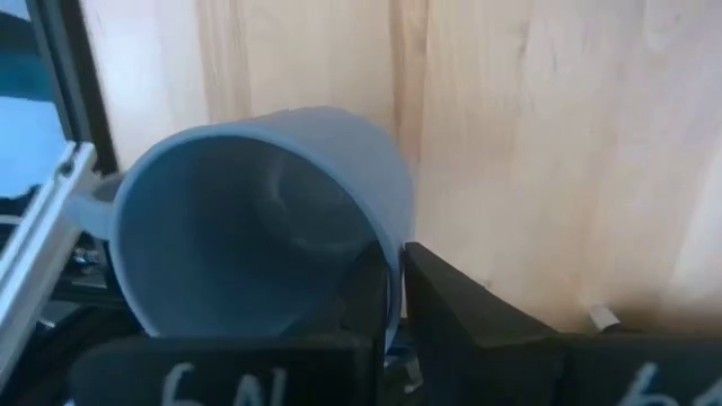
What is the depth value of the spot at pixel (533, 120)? 179 mm.
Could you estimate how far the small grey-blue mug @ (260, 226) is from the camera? 155 mm.
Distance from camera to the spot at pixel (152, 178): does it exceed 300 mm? Nope.
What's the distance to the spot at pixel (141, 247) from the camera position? 111 mm.
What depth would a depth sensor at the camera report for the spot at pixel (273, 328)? 133 mm.
